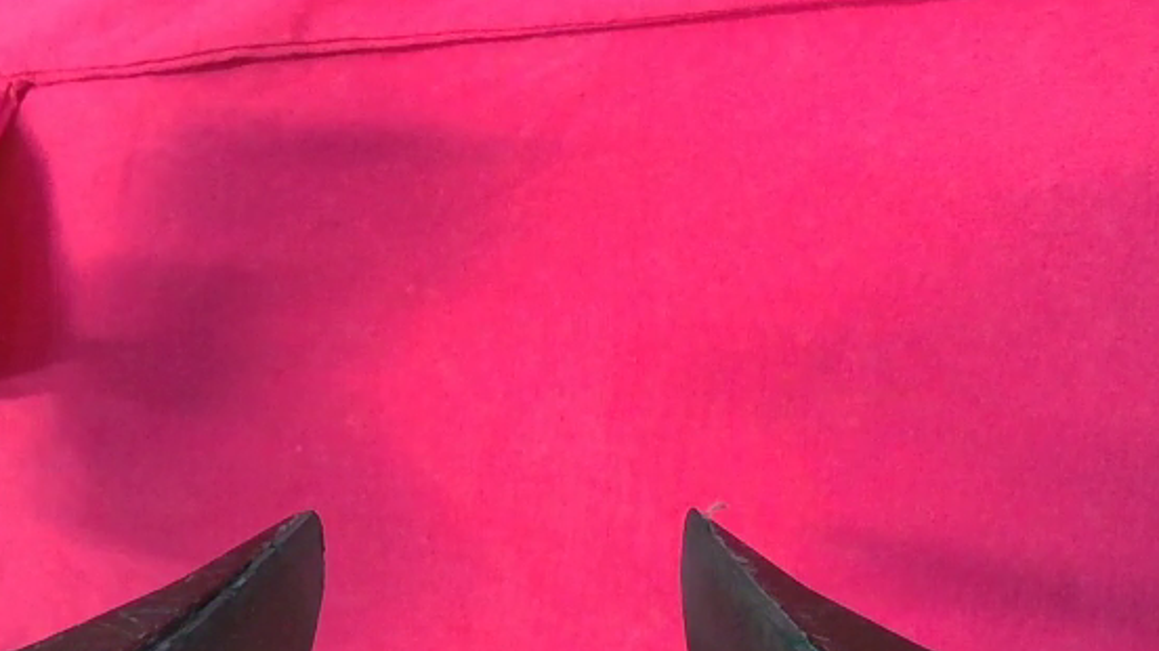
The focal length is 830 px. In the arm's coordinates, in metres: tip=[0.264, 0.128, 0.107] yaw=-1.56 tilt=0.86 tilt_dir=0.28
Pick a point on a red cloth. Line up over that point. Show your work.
Red cloth: at (689, 227)
Spot straight below the gripper: (611, 478)
Gap right in the picture ≈ 0.022 m
Gap up in the picture ≈ 0.072 m
Picture right, in the arm's axes = (cos(yaw), sin(yaw)) = (cos(-1.56), sin(-1.56)) = (0.011, -1.000)
Picture up, in the arm's axes = (-sin(yaw), cos(yaw)) = (1.000, 0.011)
Move = gap right * picture right + gap up * picture up = 0.022 * (0.011, -1.000) + 0.072 * (1.000, 0.011) = (0.072, -0.021) m
Target = tip + move = (0.264, 0.128) + (0.072, -0.021) = (0.336, 0.107) m
Length of the move = sqrt(0.072^2 + (-0.021)^2) = 0.075 m
Lined up before moving (within 0.02 m)? 0.075 >= 0.02, so no
